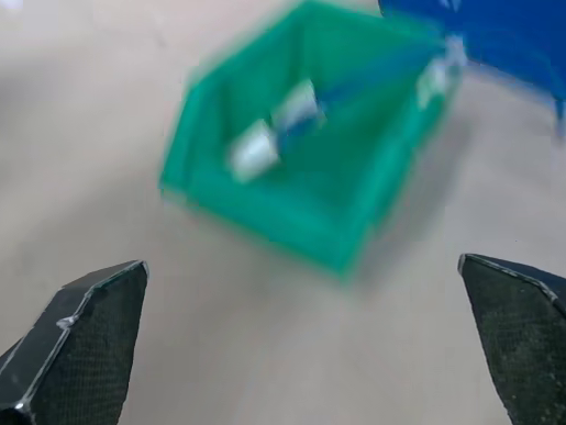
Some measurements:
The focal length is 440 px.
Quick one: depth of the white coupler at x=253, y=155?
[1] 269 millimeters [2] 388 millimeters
[1] 269 millimeters
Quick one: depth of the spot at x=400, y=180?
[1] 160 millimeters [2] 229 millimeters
[2] 229 millimeters
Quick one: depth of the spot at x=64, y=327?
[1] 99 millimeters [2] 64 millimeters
[2] 64 millimeters
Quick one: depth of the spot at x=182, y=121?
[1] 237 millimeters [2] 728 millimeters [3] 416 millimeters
[1] 237 millimeters
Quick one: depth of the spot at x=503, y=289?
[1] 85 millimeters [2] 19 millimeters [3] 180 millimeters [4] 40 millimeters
[1] 85 millimeters
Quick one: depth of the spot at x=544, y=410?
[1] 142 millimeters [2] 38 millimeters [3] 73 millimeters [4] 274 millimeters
[3] 73 millimeters
